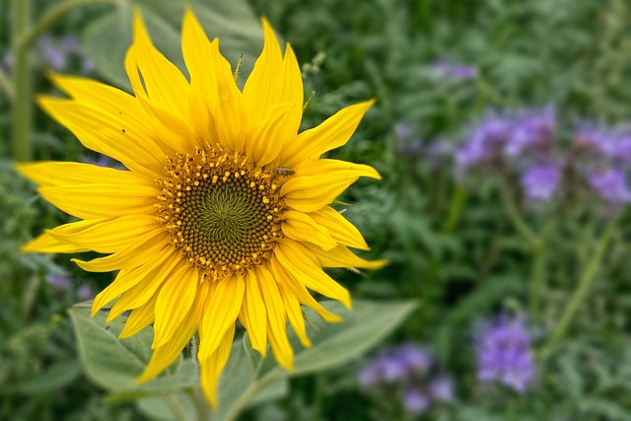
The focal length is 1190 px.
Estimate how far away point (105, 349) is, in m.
0.50
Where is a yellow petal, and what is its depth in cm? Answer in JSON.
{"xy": [200, 76], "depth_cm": 41.2}
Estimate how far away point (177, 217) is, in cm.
44.5
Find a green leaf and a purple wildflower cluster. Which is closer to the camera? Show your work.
Green leaf: pixel (347, 333), depth: about 56.0 cm
Purple wildflower cluster: pixel (408, 378), depth: about 70.5 cm
Compare the depths: 56.0 < 70.5
Closer: green leaf
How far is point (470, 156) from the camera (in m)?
0.72
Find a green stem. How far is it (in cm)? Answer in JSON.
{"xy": [583, 285], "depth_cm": 69.7}
